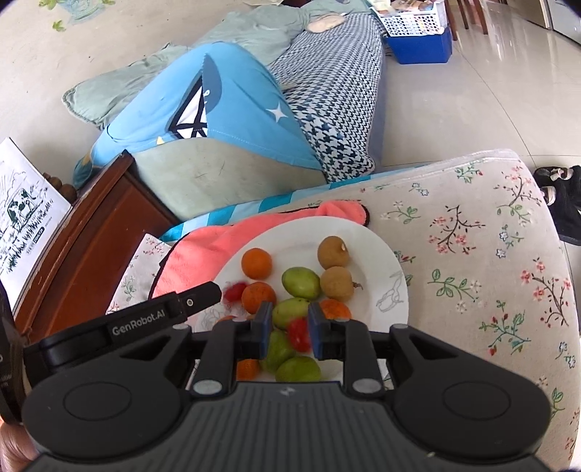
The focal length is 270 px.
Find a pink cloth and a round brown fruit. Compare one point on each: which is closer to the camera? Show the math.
Pink cloth: pixel (200, 254), depth ≈ 33.2 cm
Round brown fruit: pixel (331, 253), depth ≈ 22.7 cm
Compare the depths: 22.7 < 33.2
Closer to the camera: round brown fruit
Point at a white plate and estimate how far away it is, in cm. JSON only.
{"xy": [380, 304], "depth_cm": 19.7}
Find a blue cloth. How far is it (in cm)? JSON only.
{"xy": [216, 92], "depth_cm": 28.2}
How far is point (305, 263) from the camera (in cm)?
26.3
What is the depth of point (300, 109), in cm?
37.4
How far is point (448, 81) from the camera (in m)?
0.95
